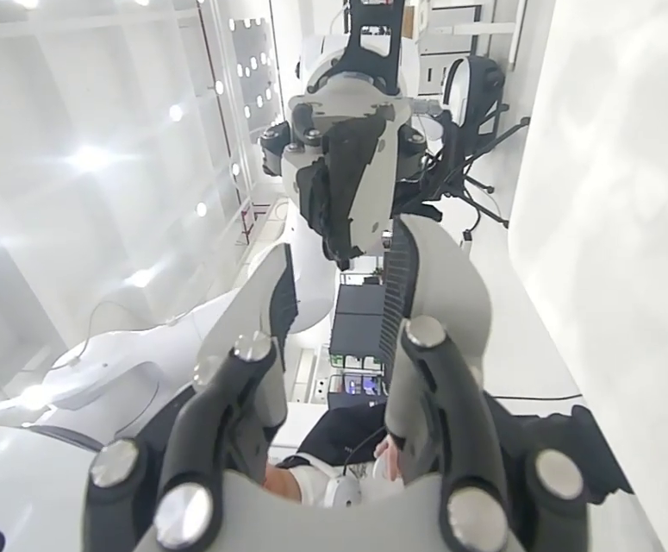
how far away is the spot at x=646, y=60 from the camera in this shot
Reply in plain English.
The camera is 26.0 cm from the spot at x=646, y=60.
What's the spatial distance between the spot at x=646, y=60 and the spot at x=145, y=248? Reply in plain English.
It's about 608.8 cm.
For the log: distance between the spot at x=134, y=464 and the spot at x=600, y=228? Reply in plain English.
They're about 36.5 cm apart.
Looking at this photo, is the spot at x=134, y=464 or the spot at x=145, y=248 farther from where the picture was taken? Reply in plain English.
The spot at x=145, y=248.
Estimate the true distance between the spot at x=168, y=50 and the spot at x=488, y=94. Reply in plain English.
Just about 527.0 cm.
Now determine: the spot at x=168, y=50 or the spot at x=600, y=228, which is farther from the camera? Reply in plain English.
The farther one is the spot at x=168, y=50.
